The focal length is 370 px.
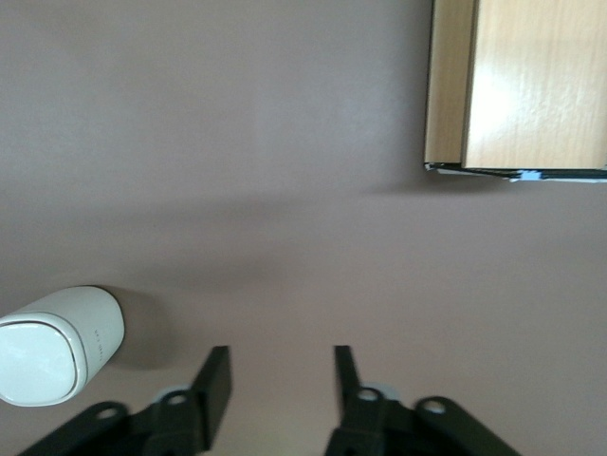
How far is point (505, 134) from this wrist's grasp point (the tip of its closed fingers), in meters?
0.36

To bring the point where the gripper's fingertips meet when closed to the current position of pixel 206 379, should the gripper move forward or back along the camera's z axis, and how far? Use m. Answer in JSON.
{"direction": "back", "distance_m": 0.031}

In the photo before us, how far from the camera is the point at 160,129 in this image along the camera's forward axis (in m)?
0.55

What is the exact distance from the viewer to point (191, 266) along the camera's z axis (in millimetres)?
590

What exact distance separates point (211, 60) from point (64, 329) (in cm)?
41.8

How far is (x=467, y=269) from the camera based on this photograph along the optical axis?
0.59 meters

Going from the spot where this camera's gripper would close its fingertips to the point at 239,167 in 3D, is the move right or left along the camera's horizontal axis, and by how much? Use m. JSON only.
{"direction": "left", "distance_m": 0.094}

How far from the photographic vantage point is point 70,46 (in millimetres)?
525

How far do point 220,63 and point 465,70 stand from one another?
332 mm

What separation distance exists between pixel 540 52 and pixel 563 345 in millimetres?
486

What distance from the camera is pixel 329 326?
608mm

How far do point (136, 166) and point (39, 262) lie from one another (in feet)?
0.76

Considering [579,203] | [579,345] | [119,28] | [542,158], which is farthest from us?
[579,345]

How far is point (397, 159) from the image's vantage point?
554mm

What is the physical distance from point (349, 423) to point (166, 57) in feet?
1.86

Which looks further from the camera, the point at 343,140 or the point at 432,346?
the point at 432,346

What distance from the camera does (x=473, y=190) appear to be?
0.56 metres

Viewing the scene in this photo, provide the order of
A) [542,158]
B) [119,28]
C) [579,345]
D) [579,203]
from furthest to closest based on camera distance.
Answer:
[579,345], [579,203], [119,28], [542,158]

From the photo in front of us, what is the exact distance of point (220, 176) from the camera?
1.838ft

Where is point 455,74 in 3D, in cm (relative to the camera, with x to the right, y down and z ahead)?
(20.1, -20.9, 49.2)

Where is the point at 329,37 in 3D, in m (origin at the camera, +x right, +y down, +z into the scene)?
(0.031, -0.273, 0.520)

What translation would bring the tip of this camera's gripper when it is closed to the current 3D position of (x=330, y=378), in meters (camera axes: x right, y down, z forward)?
(0.049, 0.205, 0.473)

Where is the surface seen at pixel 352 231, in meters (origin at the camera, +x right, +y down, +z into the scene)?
(0.070, 0.004, 0.576)

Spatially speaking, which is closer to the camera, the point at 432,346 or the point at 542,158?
the point at 542,158

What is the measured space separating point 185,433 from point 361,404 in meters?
0.05

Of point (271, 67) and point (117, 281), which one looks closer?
point (271, 67)

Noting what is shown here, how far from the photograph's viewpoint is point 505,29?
0.37 meters
